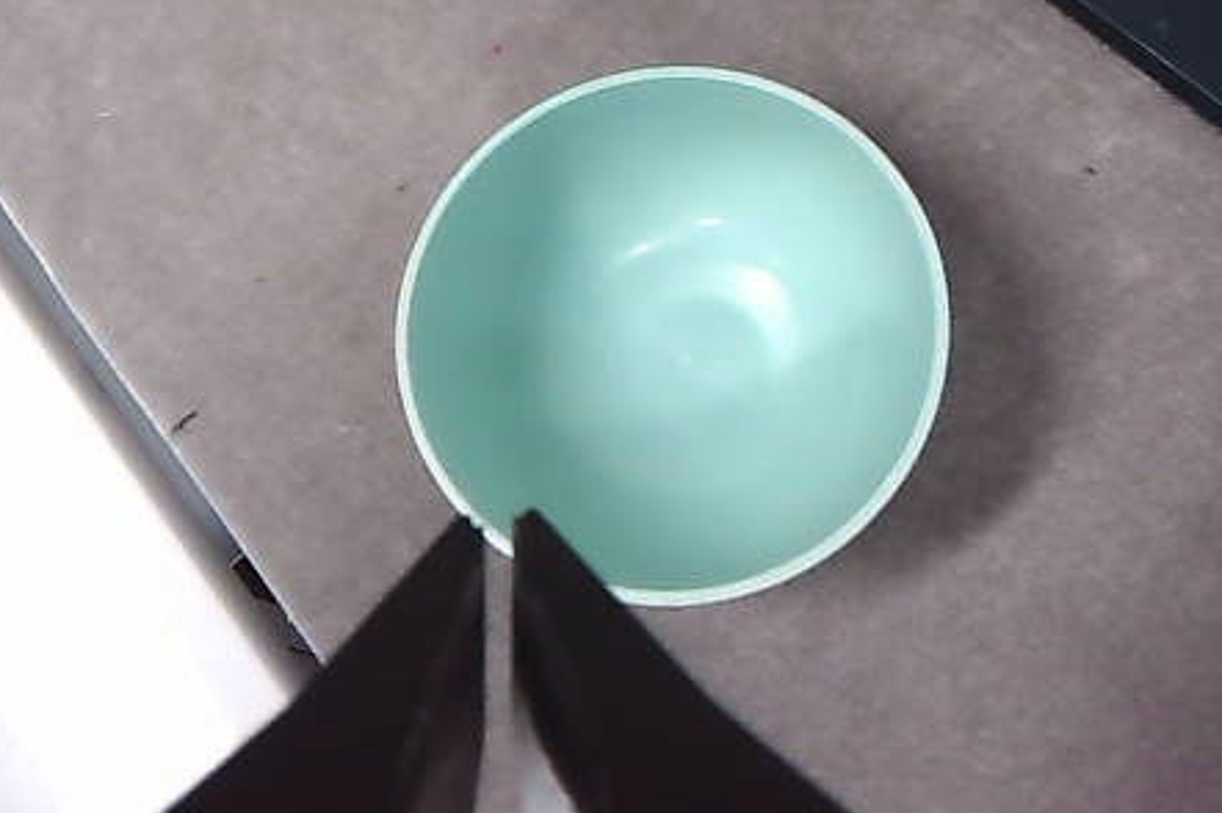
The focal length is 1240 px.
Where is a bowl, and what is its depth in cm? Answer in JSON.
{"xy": [670, 330], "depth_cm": 32.5}
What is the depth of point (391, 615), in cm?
9.9
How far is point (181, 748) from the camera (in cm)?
32.7
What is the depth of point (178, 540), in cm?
34.6
